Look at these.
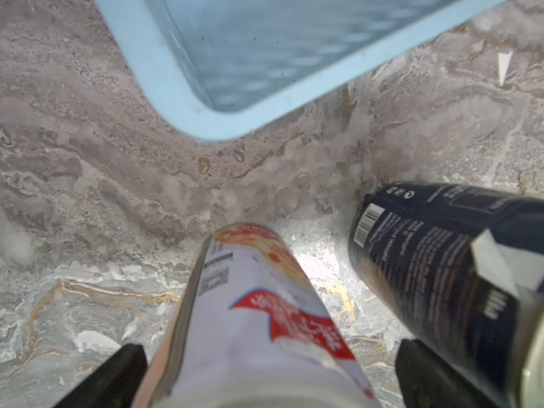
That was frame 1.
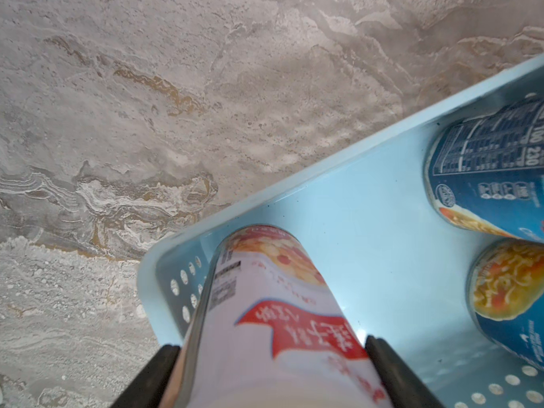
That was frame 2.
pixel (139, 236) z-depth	21 centimetres
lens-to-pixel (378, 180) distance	21 centimetres
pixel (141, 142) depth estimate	20 centimetres
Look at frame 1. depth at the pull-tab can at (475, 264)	9 centimetres
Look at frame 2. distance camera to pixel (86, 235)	20 centimetres
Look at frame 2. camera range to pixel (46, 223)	20 centimetres
